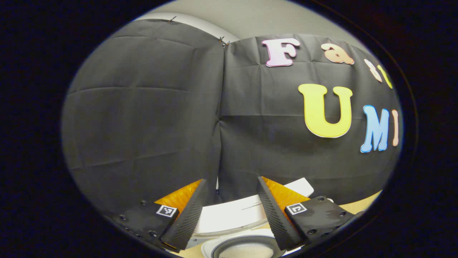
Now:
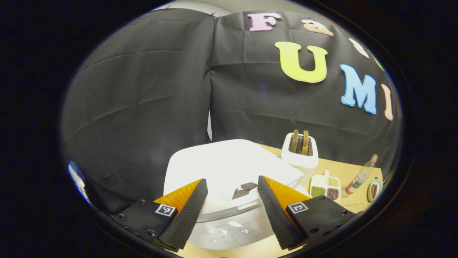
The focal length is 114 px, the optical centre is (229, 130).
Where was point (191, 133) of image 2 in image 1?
hidden
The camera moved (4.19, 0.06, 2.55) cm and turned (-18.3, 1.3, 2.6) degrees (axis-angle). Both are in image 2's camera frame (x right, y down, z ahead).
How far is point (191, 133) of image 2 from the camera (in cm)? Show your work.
Same point in image 1: hidden, so can't triangulate
Estimated depth ≈ 72.3 cm
